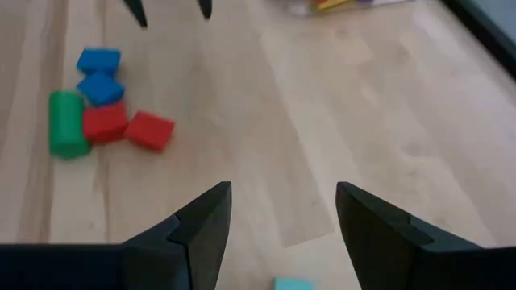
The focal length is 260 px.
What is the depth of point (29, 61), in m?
0.299
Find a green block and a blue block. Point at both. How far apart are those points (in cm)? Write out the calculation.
Green block: pixel (68, 145), depth ≈ 22.8 cm
Blue block: pixel (102, 91), depth ≈ 26.2 cm
Offset in the image plane ≈ 5.5 cm
Depth offset = 26.2 - 22.8 = 3.4 cm
Distance = √(offset in the image plane² + depth offset²) = √(5.5² + 3.4²) = 6.5 cm
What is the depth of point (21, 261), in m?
0.036
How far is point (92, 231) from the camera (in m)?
0.217
